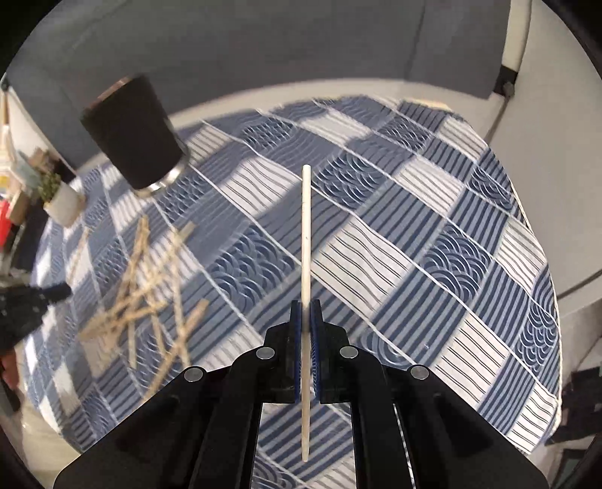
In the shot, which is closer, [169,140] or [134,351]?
[134,351]

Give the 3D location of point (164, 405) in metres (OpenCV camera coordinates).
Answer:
(-0.043, 0.049, 0.052)

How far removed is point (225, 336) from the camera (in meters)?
0.190

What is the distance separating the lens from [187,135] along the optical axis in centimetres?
33.8

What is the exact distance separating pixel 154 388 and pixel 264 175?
0.894ft

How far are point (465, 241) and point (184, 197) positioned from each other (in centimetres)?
34.2

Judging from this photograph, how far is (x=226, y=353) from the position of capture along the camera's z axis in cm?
18.3

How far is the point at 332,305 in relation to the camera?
193mm

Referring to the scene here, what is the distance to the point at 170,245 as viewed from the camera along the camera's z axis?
0.786ft

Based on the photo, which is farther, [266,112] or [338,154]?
[266,112]

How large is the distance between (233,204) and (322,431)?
0.809ft

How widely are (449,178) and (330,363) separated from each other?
0.274m

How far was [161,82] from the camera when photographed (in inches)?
11.97

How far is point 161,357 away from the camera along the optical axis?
0.602 ft

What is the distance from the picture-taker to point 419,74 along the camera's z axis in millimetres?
326

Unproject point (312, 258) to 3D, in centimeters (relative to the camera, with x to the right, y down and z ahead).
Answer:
(1.2, 0.7, 21.4)

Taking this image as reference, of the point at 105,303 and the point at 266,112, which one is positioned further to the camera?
the point at 266,112
